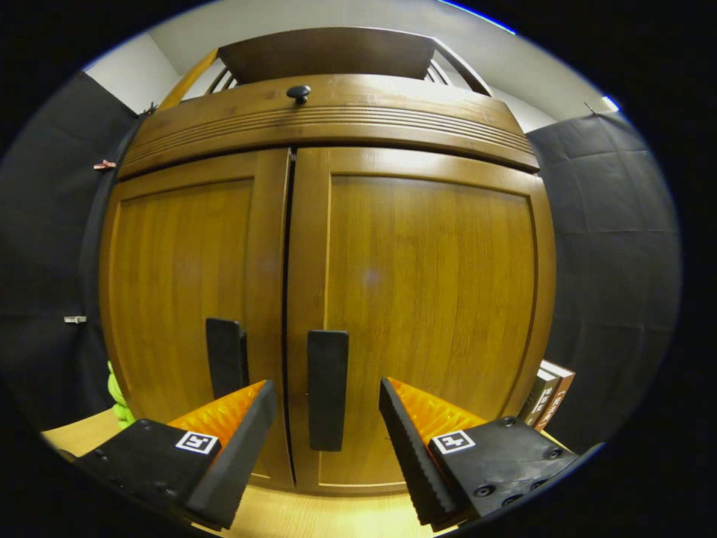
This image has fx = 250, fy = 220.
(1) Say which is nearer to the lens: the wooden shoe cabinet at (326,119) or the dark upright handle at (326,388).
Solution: The dark upright handle
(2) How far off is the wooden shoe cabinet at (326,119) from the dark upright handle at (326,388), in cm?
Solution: ~28.7 centimeters
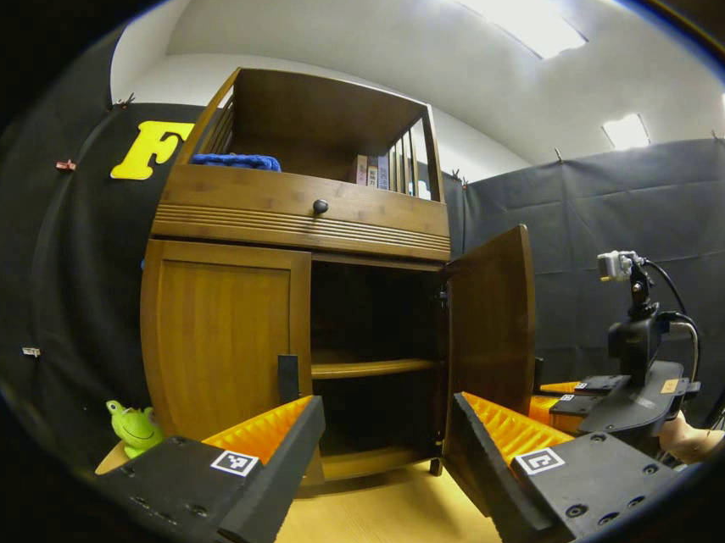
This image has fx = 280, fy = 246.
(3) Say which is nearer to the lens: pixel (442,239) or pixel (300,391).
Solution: Pixel (300,391)
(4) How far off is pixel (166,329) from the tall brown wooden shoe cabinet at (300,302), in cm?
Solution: ~23.0 centimeters
